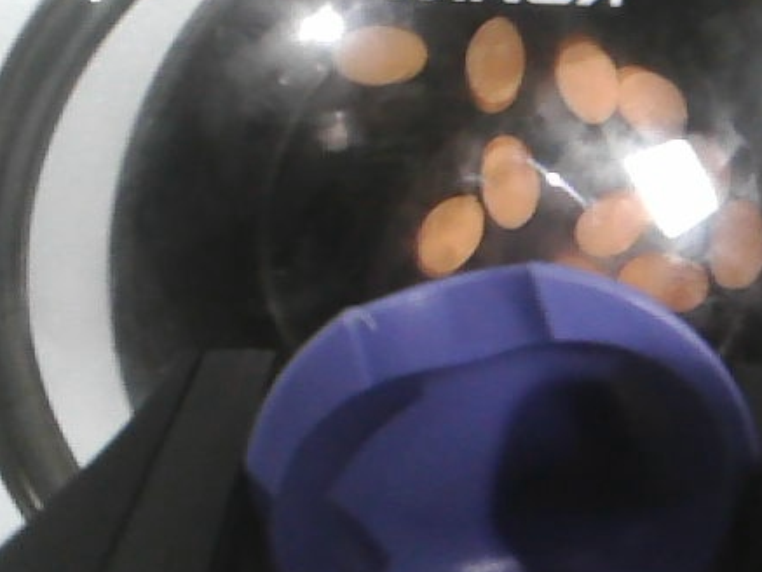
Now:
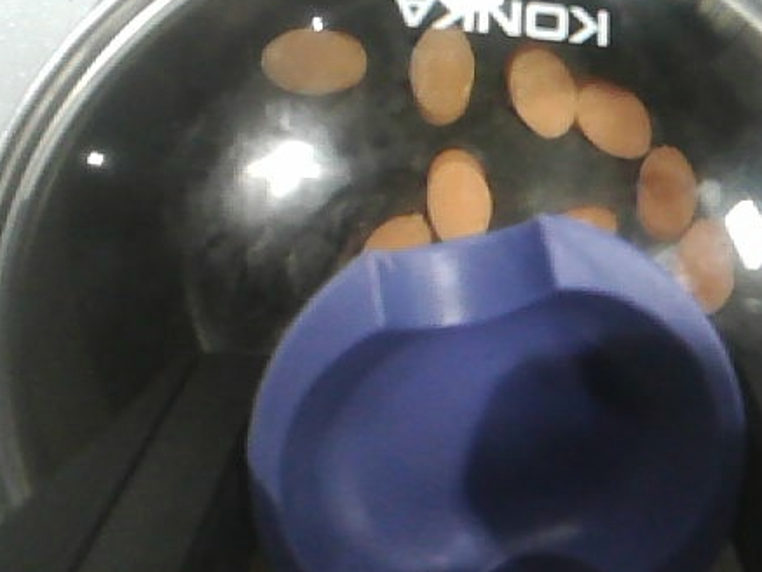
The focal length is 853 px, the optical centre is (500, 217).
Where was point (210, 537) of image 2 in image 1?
on the gripper
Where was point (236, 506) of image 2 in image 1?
on the gripper
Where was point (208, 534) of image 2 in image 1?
on the gripper
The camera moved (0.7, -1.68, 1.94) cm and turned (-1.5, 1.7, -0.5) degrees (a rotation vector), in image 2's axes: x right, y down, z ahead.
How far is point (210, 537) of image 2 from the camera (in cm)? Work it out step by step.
In image 1: it moves with the camera, so can't triangulate
Depth by eye ≈ 8.2 cm
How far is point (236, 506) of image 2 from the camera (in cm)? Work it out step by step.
In image 1: it moves with the camera, so can't triangulate
Depth by eye ≈ 8.9 cm
